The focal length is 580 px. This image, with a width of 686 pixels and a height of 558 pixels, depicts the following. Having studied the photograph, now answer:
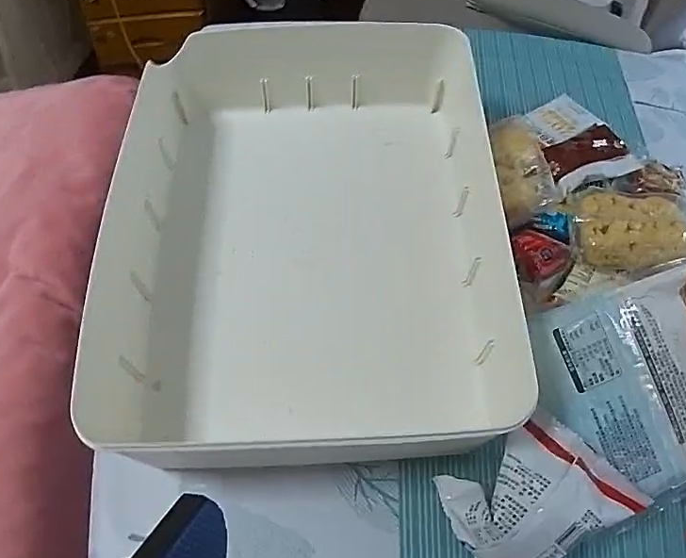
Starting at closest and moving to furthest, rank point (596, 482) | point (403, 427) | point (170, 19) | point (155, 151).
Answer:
point (596, 482) < point (403, 427) < point (155, 151) < point (170, 19)

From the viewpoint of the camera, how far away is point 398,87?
0.47m

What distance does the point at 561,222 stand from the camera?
1.352ft

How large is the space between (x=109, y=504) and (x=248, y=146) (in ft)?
0.97

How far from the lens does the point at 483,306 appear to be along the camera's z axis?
1.222 feet

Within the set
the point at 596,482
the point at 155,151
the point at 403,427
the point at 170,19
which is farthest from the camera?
the point at 170,19

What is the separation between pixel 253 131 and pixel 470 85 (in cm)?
18.6

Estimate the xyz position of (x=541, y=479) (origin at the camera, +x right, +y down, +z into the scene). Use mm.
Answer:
(110, 113, 299)

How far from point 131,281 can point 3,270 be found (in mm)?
310

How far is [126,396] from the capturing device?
345 millimetres

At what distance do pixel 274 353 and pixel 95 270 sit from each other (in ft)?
0.46

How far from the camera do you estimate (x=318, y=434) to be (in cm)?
37.5

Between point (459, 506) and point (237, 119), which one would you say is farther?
point (237, 119)

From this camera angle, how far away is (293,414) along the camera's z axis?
382 millimetres

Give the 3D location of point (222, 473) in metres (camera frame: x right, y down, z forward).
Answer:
(-0.083, 0.124, 0.362)

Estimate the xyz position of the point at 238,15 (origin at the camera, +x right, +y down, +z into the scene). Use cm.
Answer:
(-30.9, -71.7, 146.2)

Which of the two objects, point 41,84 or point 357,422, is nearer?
point 357,422

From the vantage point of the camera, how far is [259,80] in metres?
0.46

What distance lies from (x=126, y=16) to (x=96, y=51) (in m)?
0.15

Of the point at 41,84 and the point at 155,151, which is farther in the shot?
the point at 41,84

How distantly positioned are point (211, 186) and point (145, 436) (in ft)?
0.66

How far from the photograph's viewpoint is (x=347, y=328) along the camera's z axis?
0.41m

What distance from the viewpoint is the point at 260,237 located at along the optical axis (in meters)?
0.44
